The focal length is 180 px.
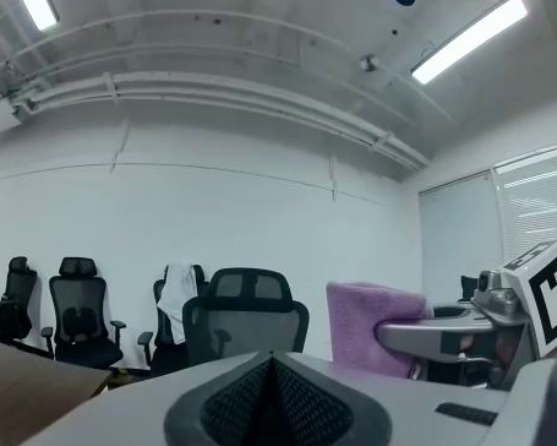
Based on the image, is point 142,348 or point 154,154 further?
point 154,154

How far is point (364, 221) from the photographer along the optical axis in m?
2.31

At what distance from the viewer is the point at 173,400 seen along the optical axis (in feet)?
0.14

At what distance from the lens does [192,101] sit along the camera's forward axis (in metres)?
1.61

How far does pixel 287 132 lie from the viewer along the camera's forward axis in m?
2.27

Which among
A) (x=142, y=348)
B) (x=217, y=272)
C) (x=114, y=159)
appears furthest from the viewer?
(x=114, y=159)

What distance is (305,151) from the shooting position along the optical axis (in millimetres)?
2287

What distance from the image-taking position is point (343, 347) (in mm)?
166

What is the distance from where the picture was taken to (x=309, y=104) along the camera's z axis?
172.7 cm

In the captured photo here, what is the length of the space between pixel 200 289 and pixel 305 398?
163.2 cm

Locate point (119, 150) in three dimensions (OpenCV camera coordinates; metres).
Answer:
(-1.651, -0.858, 1.584)

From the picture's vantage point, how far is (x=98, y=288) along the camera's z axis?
1168 millimetres

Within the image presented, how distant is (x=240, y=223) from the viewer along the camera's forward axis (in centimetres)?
179.7

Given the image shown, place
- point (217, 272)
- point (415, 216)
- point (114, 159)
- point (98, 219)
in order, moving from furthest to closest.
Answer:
point (415, 216)
point (114, 159)
point (98, 219)
point (217, 272)

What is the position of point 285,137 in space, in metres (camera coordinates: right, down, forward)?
(0.094, -1.047, 2.245)

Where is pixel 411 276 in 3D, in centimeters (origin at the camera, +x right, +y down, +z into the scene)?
(189.9, 67.3, 223.6)

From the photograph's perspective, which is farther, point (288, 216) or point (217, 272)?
point (288, 216)

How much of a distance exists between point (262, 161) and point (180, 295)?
62.95 inches

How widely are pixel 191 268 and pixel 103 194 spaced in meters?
1.21

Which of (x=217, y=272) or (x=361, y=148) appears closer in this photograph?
(x=217, y=272)

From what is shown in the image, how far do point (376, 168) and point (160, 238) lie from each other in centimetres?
293.2

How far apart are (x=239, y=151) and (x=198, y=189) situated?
621mm

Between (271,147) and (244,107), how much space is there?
1.784ft
